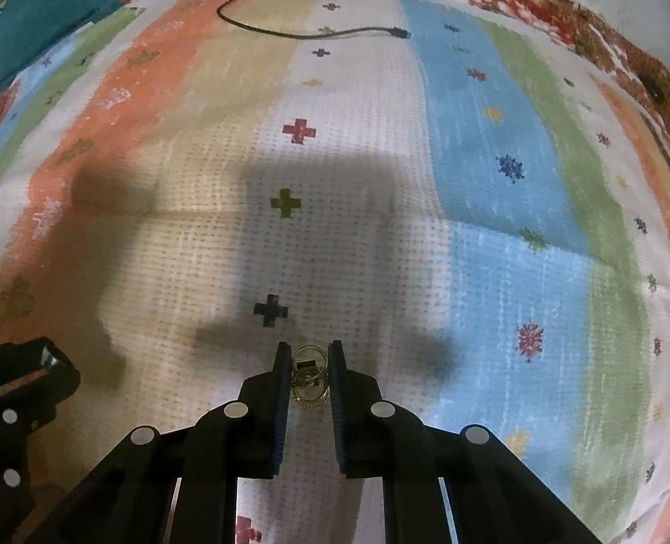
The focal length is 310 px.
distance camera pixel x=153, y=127 17.6 cm
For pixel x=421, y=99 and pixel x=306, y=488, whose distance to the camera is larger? pixel x=421, y=99
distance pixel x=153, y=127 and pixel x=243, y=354 17.7 cm
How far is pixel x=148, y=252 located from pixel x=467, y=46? 35.5 cm
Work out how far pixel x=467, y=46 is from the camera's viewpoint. 24.0 cm
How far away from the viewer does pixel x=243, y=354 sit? 13.2 cm
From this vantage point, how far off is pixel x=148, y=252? 14.6 cm
